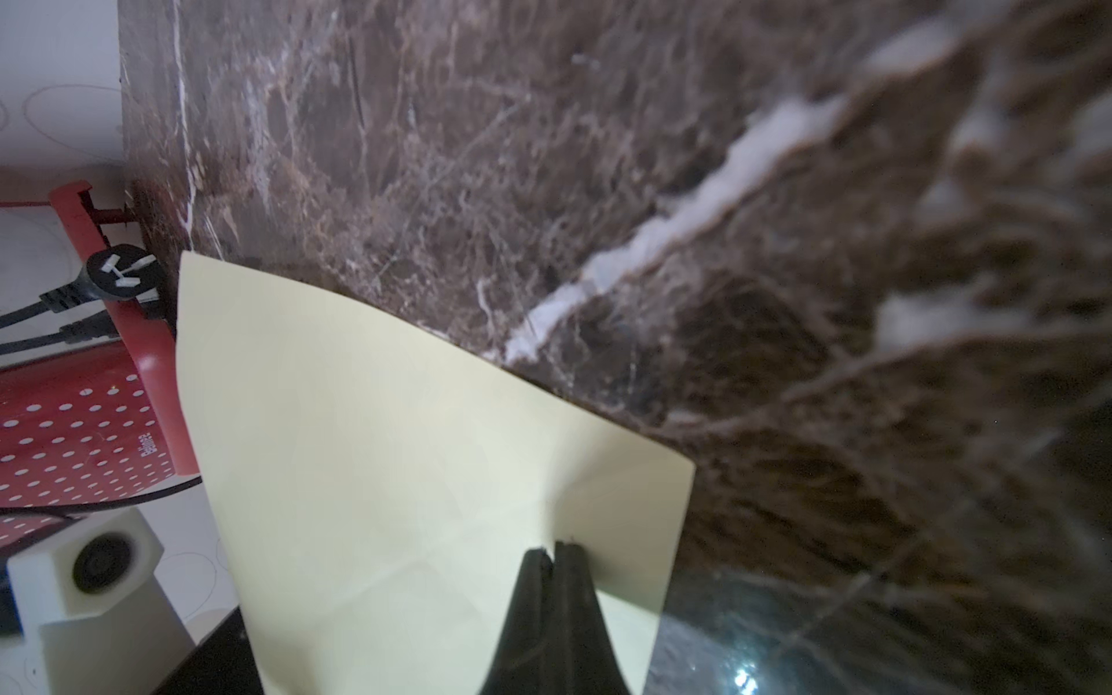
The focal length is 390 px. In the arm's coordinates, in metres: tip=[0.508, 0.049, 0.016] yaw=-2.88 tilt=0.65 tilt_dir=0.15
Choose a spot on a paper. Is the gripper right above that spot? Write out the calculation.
Paper: at (391, 467)
Going straight down, the gripper lands at: (563, 558)
Error right in the picture ~ -0.066 m
Error up in the picture ~ -0.001 m
Picture right, in the arm's axes = (cos(yaw), sin(yaw)) = (cos(-2.88), sin(-2.88)) = (-0.966, -0.259)
Picture up, in the arm's axes = (-sin(yaw), cos(yaw)) = (0.259, -0.966)
Move = error right * picture right + error up * picture up = -0.066 * (-0.966, -0.259) + (-0.001) * (0.259, -0.966) = (0.063, 0.018) m
Target = tip + move = (0.508, 0.049) + (0.063, 0.018) = (0.571, 0.067) m
Distance to move = sqrt(0.063**2 + 0.018**2) = 0.066 m
Lined up (within 0.02 m)? 0.066 >= 0.02, so no
